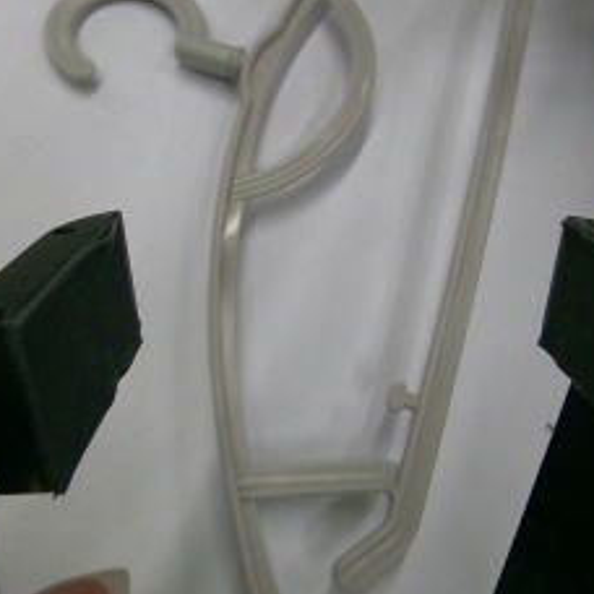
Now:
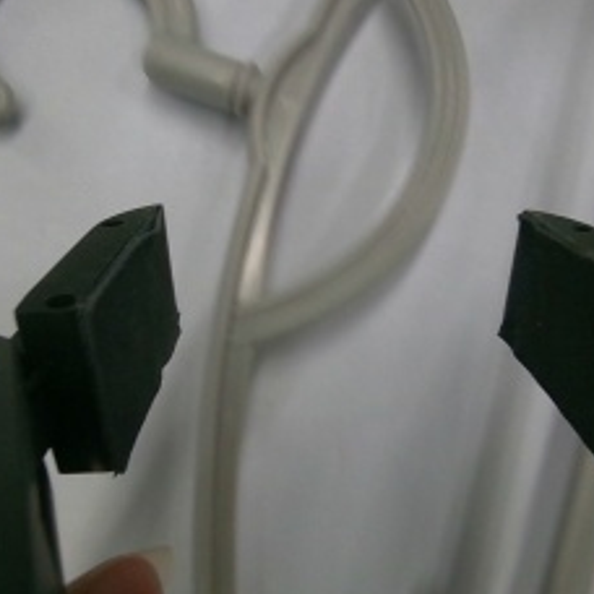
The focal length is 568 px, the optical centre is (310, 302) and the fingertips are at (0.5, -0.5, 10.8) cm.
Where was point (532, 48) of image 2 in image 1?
[425, 44]
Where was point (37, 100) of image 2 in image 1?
[110, 74]
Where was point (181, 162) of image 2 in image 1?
[197, 110]
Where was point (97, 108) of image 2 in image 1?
[145, 78]
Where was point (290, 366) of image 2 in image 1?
[278, 220]
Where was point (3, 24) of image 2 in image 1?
[88, 30]
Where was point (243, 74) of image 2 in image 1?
[235, 53]
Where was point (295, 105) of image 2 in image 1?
[269, 74]
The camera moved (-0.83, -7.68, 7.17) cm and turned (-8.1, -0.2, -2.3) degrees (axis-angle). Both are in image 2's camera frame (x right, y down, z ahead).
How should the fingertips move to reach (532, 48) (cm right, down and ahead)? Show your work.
Match in image 1: (425, 44)
Lens distortion: small
Without the rotation = (425, 44) rotated by (8.1, 0.2, 2.3) degrees = (449, -55)
Disparity in y = -55 - 48 = -103 px
Pixels from centre = -55 - 302 = -357 px
Depth = (focal length × move down - pixels from centre × move ahead) / disparity = (568 × (-7.68) - (-357) × 7.17) / (-103) = (-4362.24 - (-2559.69)) / (-103) = -1802.55 / (-103) = 17.5 cm
Right of the camera = (x - centre x) × depth / focal length = (532 - 310) × 17.5 / 568 = 6.8 cm
Down from the camera = (y - centre y) × depth / focal length = (48 - 302) × 17.5 / 568 = -7.8 cm
From the fingertips = (right, down, depth) - fingertips = (6.8, -7.8, 17.5) - (0.5, -0.5, 10.8) = (6.3, -7.3, 6.7) cm
Between the fingers? no
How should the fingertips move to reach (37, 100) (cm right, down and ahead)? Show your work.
Match in image 1: (110, 74)
Lens distortion: small
Without the rotation = (110, 74) rotated by (8.1, 0.2, 2.3) degrees = (110, -34)
Disparity in y = -34 - 100 = -134 px
Pixels from centre = -34 - 302 = -336 px
Depth = (focal length × move down - pixels from centre × move ahead) / disparity = (568 × (-7.68) - (-336) × 7.17) / (-134) = (-4362.24 - (-2409.12)) / (-134) = -1953.12 / (-134) = 14.6 cm
Right of the camera = (x - centre x) × depth / focal length = (37 - 310) × 14.6 / 568 = -7.0 cm
Down from the camera = (y - centre y) × depth / focal length = (100 - 302) × 14.6 / 568 = -5.2 cm
From the fingertips = (right, down, depth) - fingertips = (-7.0, -5.2, 14.6) - (0.5, -0.5, 10.8) = (-7.5, -4.7, 3.8) cm
Between the fingers? no
